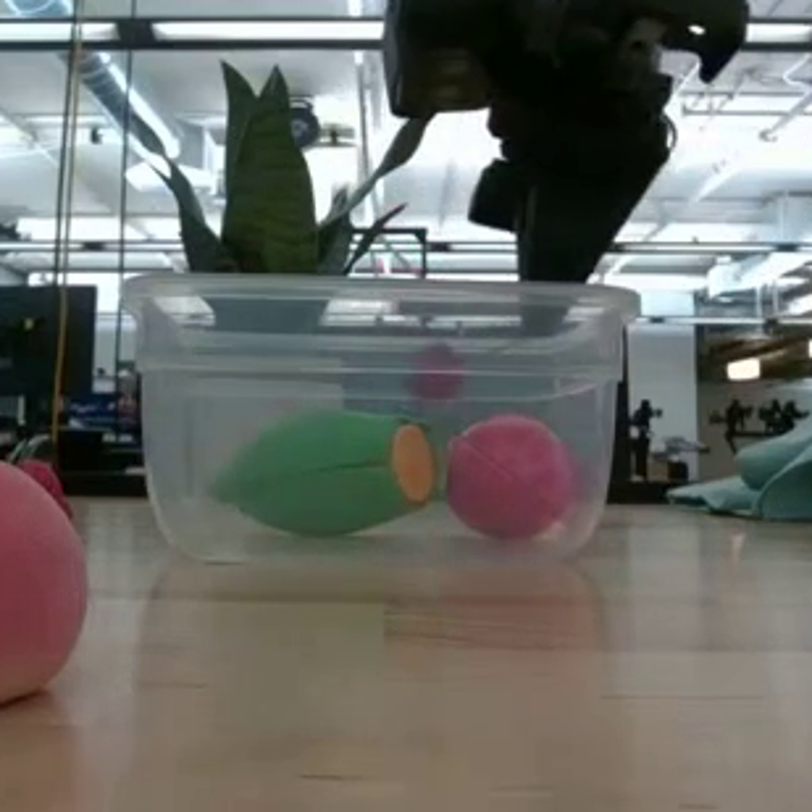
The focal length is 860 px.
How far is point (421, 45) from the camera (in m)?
0.320
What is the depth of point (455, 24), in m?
0.319
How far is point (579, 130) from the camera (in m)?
0.305
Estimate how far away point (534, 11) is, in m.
0.321
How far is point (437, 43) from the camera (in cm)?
32.1
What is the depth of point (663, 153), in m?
0.308
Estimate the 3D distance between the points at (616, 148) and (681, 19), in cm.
6.2
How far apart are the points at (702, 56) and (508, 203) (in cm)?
9.6
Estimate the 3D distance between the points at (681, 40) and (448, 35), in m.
0.085
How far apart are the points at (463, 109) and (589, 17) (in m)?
0.088
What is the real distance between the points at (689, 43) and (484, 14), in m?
0.074
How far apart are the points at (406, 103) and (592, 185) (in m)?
0.088
